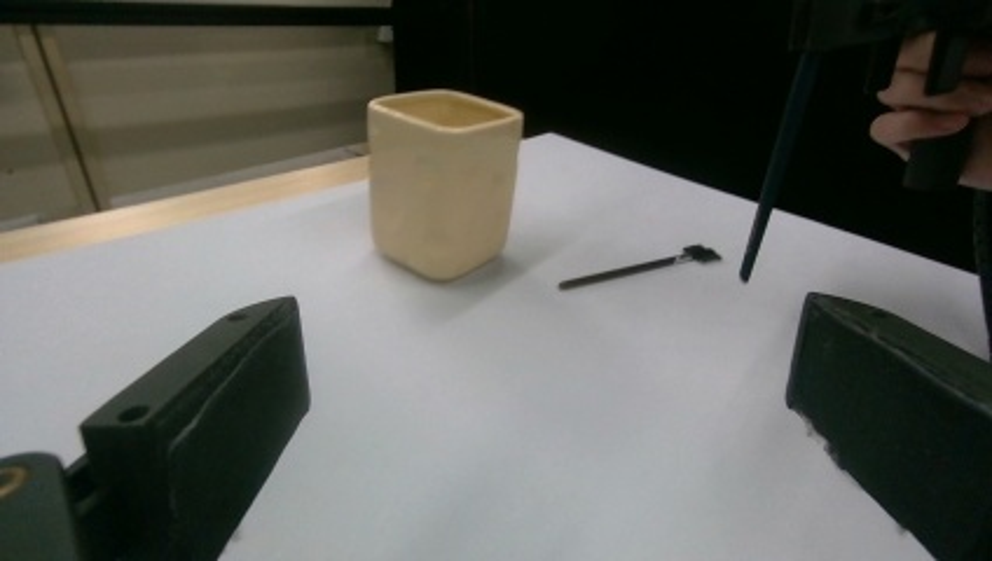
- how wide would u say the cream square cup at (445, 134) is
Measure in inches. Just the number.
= 3.8
